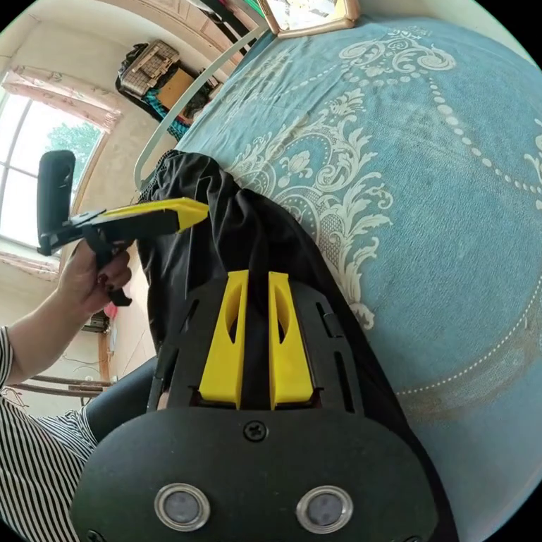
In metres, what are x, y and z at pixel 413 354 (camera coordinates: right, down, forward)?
(0.133, 0.074, 0.147)

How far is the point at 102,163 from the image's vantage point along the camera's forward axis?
221.2 centimetres

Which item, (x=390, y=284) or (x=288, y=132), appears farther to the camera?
(x=288, y=132)

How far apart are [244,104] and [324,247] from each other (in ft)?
1.819

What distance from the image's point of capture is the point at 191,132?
672 mm

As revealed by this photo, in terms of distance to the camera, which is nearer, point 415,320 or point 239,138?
point 415,320

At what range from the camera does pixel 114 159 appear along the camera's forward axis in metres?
2.288

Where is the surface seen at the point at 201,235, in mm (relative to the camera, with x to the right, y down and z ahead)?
(-122, -65, 335)

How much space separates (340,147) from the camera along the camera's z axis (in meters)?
0.252

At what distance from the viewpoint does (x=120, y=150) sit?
2245 mm

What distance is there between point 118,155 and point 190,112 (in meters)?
1.552

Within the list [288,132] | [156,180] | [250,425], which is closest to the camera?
[250,425]

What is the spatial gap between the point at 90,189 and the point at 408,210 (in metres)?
4.105

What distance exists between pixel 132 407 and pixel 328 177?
54.3 centimetres

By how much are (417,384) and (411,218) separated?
0.163 metres

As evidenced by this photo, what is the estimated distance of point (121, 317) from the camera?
2709 mm

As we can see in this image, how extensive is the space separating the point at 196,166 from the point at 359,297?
447 millimetres

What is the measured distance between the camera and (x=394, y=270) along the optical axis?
179 mm

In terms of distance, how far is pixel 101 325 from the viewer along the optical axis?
298.3cm

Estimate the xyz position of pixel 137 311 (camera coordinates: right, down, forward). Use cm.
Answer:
(-182.4, 54.5, 228.6)

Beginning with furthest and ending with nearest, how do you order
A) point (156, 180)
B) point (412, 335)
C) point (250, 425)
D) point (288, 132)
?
point (156, 180)
point (288, 132)
point (412, 335)
point (250, 425)

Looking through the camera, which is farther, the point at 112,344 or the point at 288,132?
the point at 112,344

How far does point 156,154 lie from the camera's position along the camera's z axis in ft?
8.578
